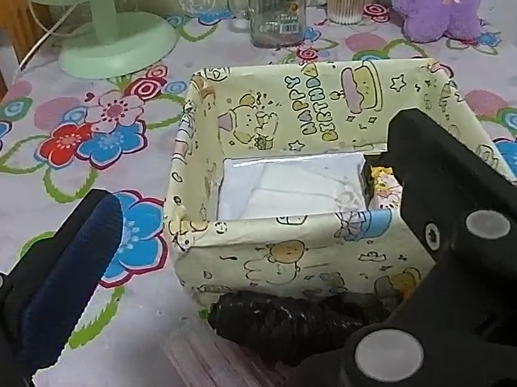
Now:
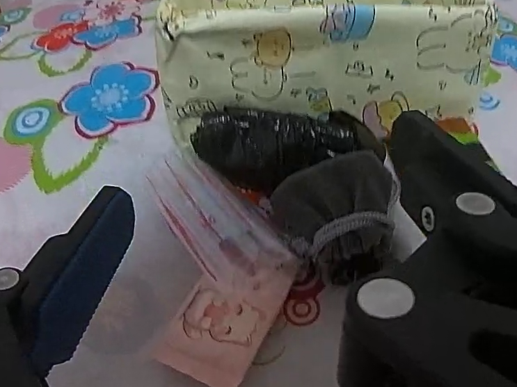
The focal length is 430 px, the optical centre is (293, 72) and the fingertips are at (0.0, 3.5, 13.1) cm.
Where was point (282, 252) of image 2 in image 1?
out of view
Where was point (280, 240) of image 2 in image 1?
out of view
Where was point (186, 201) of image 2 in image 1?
[208, 380]
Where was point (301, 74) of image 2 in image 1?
[315, 265]
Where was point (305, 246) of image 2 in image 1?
out of view
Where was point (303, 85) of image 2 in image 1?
[316, 272]
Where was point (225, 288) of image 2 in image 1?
out of view
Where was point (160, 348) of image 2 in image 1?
out of view
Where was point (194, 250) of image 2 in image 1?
out of view
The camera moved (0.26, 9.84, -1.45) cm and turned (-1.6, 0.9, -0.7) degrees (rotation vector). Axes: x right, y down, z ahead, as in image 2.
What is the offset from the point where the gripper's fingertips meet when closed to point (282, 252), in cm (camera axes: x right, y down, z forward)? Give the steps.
Match in image 1: out of view, so can't triangulate
Depth ~ 17.5 cm
Right of the camera ~ -0.5 cm
Down from the camera ~ 7.8 cm
Offset = (right, down, depth) - fingertips = (-0.5, 7.8, 17.5) - (0.0, 3.5, 13.1) = (-0.5, 4.3, 4.4) cm
Between the fingers? no
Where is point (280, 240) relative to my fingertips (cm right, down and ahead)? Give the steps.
Match in image 1: out of view, so can't triangulate
Depth ~ 18.7 cm
Right of the camera ~ -0.6 cm
Down from the camera ~ 7.7 cm
Offset = (right, down, depth) - fingertips = (-0.6, 7.7, 18.7) - (0.0, 3.5, 13.1) = (-0.6, 4.2, 5.6) cm
Between the fingers? no
